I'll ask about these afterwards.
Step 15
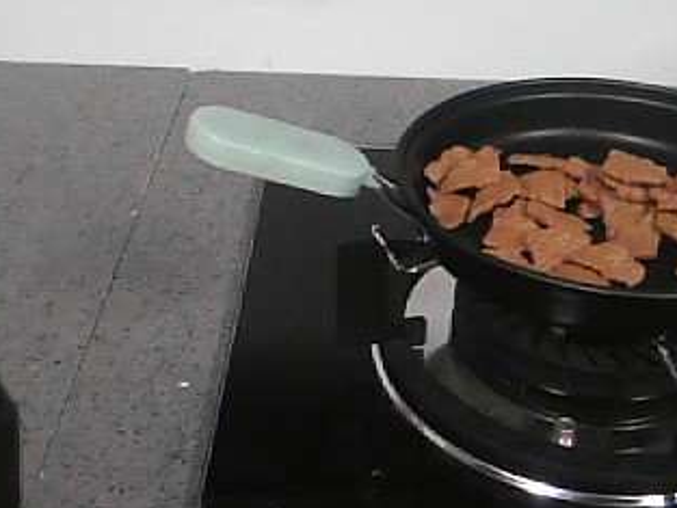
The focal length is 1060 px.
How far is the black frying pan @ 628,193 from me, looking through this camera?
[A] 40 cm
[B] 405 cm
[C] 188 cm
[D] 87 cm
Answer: A
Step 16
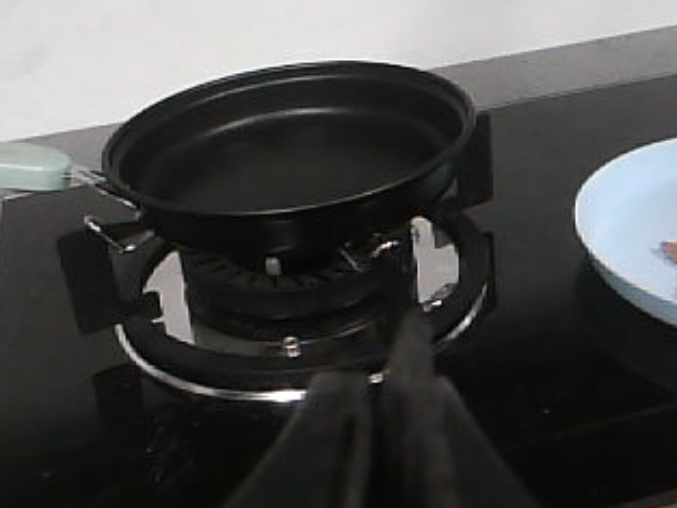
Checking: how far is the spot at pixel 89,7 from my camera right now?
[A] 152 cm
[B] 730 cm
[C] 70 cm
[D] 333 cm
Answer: C
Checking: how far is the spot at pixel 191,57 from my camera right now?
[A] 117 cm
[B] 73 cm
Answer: B
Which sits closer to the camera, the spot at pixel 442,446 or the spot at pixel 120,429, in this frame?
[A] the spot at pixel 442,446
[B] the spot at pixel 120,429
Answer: A
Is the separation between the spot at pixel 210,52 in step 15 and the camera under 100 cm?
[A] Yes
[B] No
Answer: A
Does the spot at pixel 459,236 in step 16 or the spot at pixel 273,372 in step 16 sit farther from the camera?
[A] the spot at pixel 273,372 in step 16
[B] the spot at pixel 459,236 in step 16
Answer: B
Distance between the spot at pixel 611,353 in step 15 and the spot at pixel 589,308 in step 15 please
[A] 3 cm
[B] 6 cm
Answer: B
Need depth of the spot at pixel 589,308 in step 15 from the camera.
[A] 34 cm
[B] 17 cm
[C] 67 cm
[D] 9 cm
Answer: A
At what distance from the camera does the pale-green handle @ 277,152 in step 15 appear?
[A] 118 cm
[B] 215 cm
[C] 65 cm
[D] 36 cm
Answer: D
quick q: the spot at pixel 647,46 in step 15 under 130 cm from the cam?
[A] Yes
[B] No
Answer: A
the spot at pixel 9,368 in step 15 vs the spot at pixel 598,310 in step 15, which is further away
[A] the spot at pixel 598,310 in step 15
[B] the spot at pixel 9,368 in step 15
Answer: B
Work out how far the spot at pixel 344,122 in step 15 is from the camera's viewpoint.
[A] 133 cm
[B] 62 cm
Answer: B
